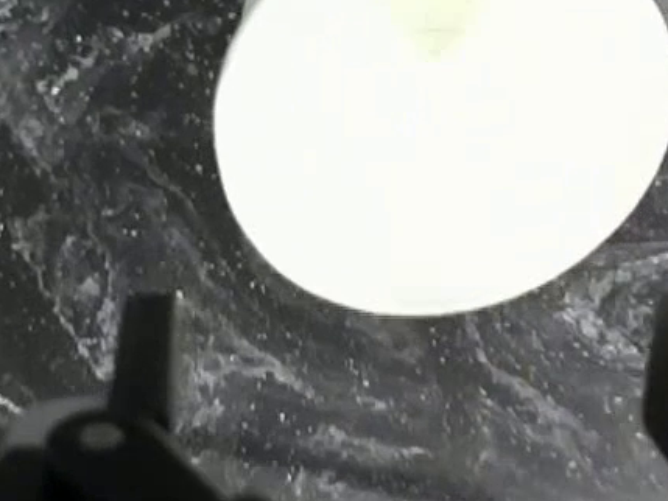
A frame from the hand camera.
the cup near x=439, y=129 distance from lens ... 22 centimeters
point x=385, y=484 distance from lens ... 41 centimeters
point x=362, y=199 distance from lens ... 22 centimeters
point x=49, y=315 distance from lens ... 36 centimeters
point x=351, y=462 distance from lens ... 40 centimeters
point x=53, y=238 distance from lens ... 34 centimeters
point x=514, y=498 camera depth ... 42 centimeters
